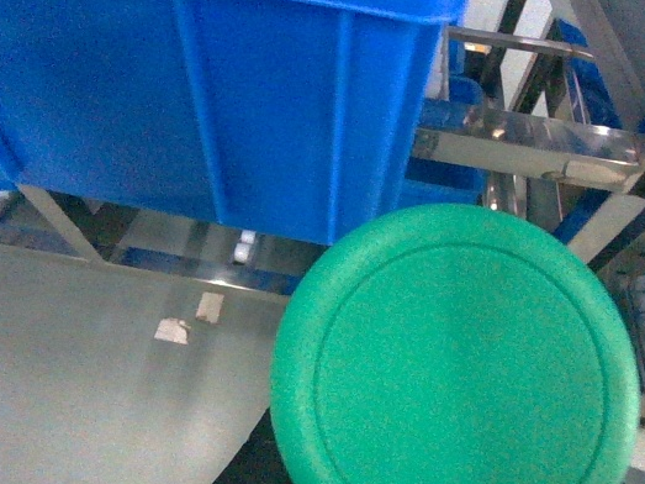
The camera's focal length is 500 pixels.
i need the depth for the green button at (456, 364)
approximately 0.065 m

How far from the camera would you say point (416, 75) is?
approximately 0.217 m

Which one's nearer, point (276, 208) or point (337, 383)?
point (337, 383)

Of point (365, 392) and point (385, 138), which lies nearer to the camera?
point (365, 392)

Based on this photo, what's the distance between point (416, 75) and the green button at (456, 364)?
approximately 0.178 m

So how far away from us is point (286, 14) in this picture?
approximately 0.191 m

What's the camera's distance to point (180, 59)?
approximately 0.217 m

